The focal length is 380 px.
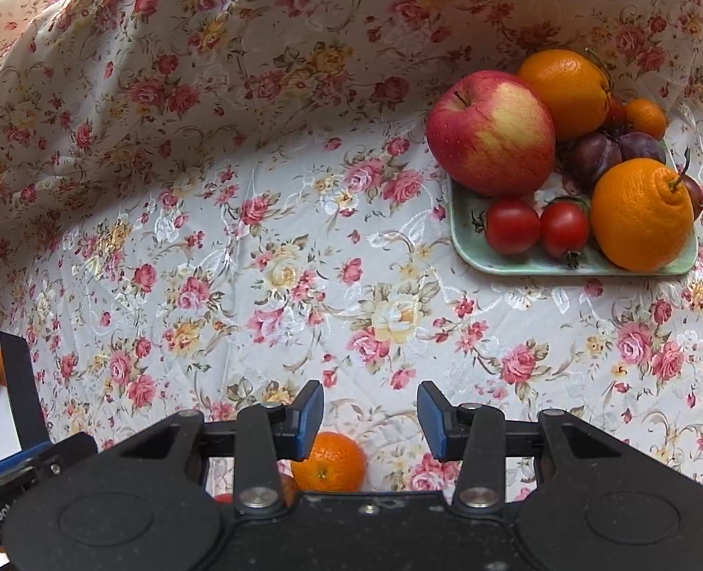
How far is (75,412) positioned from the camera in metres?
0.25

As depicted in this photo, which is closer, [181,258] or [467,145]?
[467,145]

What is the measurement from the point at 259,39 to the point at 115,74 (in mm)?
111

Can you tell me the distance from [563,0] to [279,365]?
306mm

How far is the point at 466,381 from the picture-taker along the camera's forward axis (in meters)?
0.20

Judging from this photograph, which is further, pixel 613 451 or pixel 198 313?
pixel 198 313

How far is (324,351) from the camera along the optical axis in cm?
22.4

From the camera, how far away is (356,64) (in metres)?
0.23

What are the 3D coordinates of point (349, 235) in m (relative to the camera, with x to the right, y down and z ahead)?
(-0.001, -0.032, 0.241)

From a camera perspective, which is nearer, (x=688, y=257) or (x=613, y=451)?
(x=613, y=451)

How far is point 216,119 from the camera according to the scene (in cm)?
27.0

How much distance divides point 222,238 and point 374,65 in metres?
0.16

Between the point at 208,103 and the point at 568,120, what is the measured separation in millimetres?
254

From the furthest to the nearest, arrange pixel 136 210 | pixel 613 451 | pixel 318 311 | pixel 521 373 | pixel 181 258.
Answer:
1. pixel 136 210
2. pixel 181 258
3. pixel 318 311
4. pixel 521 373
5. pixel 613 451

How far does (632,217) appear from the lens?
15.6 centimetres

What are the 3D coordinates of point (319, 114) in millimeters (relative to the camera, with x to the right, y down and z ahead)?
(-26, -130, 266)

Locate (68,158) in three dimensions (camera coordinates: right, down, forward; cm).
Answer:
(-25.8, -11.6, 25.5)

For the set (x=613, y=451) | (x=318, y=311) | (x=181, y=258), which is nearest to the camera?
(x=613, y=451)

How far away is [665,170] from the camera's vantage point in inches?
5.53

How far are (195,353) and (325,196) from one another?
140 mm

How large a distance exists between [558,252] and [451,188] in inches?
3.06

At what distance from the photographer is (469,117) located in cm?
17.3

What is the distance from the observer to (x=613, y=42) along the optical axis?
7.08 inches
